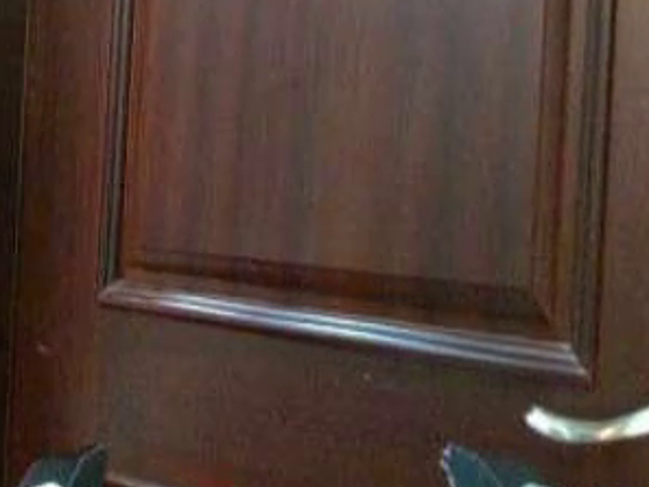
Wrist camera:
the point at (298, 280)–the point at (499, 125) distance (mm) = 183
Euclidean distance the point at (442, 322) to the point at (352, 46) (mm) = 179
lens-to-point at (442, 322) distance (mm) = 548
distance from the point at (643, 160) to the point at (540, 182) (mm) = 65
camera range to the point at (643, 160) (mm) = 497
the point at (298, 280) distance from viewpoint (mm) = 596
